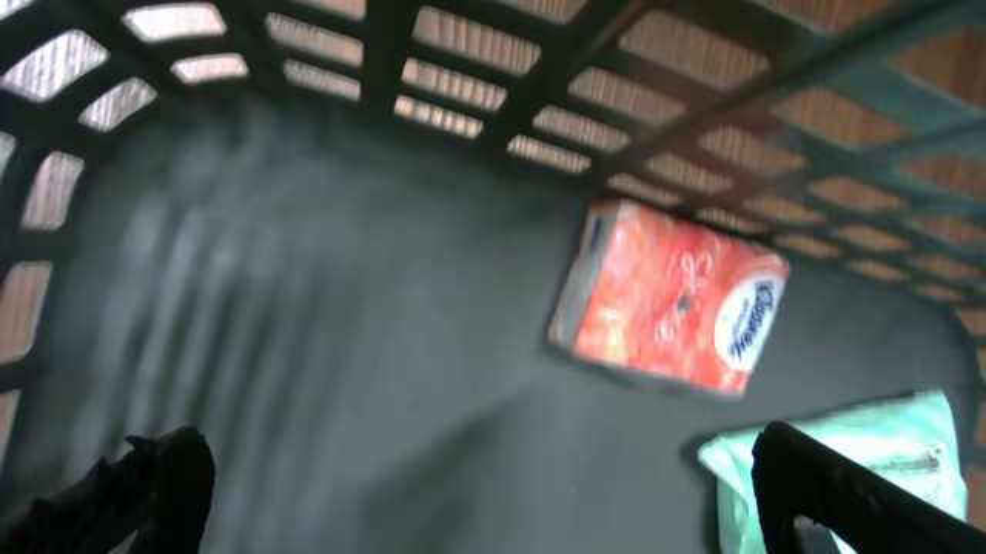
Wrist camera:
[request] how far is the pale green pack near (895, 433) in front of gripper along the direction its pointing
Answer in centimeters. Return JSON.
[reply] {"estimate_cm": 8.4}
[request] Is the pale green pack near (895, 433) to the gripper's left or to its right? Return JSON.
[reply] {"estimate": "right"}
